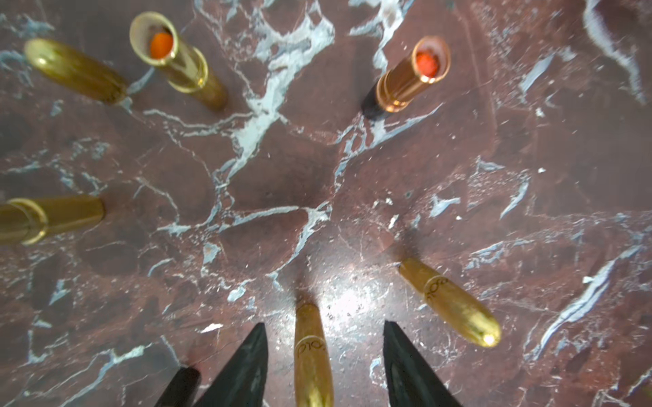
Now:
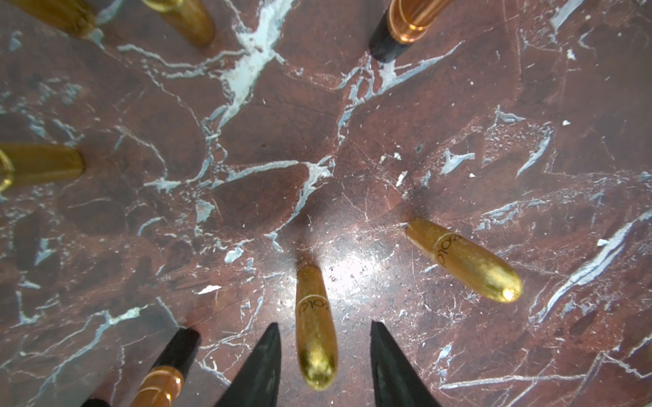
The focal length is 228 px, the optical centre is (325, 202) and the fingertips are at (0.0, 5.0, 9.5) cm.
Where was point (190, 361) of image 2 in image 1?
[190, 401]
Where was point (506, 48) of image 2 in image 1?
[482, 108]
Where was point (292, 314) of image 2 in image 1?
[290, 352]
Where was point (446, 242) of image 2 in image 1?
[434, 285]
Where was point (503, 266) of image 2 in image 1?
[483, 312]
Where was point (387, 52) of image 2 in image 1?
[377, 114]
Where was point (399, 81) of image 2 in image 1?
[388, 136]
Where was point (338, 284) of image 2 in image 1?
[335, 322]
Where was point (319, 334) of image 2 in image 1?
[316, 377]
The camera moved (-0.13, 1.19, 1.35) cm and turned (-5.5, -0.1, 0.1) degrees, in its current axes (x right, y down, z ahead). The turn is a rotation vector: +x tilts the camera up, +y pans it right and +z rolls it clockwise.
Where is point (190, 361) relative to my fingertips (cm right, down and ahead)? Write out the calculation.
Match in image 1: (190, 401)
Lens distortion: small, but non-square pixels can throw off triangulation
Depth by eye ~ 13.9 cm
Right of the camera ~ -8.2 cm
Down from the camera ~ 9.1 cm
From the fingertips = (right, down, depth) - fingertips = (-8.2, 9.1, 13.9) - (0.0, 5.0, 9.5) = (-8.2, 4.1, 4.4) cm
Between the fingers? no
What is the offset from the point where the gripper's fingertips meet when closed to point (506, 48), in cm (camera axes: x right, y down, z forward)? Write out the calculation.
Match in image 1: (482, 108)
Lens distortion: small, but non-square pixels can throw off triangulation
Depth by eye ~ 14.4 cm
Right of the camera ~ 11.5 cm
Down from the camera ~ -9.1 cm
From the fingertips = (right, down, depth) - fingertips = (11.5, -9.1, 14.4) - (0.0, 5.0, 9.5) = (11.5, -14.1, 4.9) cm
Between the fingers? no
